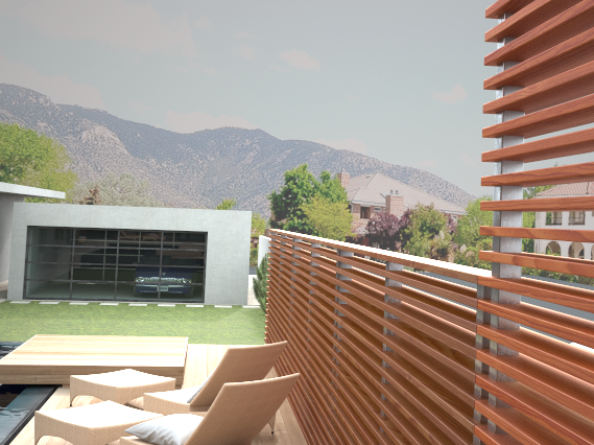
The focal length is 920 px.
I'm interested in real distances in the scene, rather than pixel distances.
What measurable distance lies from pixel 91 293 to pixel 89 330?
7278mm

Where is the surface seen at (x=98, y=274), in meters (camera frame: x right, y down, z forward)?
(-5.74, 1.47, 27.57)

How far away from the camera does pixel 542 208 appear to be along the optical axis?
8.53 feet

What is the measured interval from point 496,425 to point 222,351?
34.4 ft

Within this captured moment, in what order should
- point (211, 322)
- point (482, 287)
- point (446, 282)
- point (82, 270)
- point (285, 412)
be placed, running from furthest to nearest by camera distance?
point (82, 270) → point (211, 322) → point (285, 412) → point (446, 282) → point (482, 287)

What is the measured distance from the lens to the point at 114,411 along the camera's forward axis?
7916mm

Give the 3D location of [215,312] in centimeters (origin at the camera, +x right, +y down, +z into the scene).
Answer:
(-216, 240, 2526)

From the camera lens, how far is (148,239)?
90.9 feet

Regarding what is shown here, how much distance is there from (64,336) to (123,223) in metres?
15.1

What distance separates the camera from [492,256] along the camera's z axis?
306 centimetres

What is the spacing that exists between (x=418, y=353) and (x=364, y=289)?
1552mm

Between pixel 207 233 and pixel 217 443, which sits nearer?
pixel 217 443

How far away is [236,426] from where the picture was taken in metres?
6.57

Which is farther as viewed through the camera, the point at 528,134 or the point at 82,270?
the point at 82,270

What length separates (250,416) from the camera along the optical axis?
6.57 m

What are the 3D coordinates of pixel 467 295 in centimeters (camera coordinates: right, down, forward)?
(63, 27, 342)

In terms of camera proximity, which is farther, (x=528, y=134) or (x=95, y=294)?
(x=95, y=294)

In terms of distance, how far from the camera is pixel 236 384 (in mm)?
6210

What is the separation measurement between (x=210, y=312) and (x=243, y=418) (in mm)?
18812

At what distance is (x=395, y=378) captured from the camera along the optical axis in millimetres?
4641

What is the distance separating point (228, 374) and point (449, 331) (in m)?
4.58

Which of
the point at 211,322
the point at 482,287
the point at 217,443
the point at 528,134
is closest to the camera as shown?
the point at 528,134

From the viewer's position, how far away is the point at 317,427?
743cm
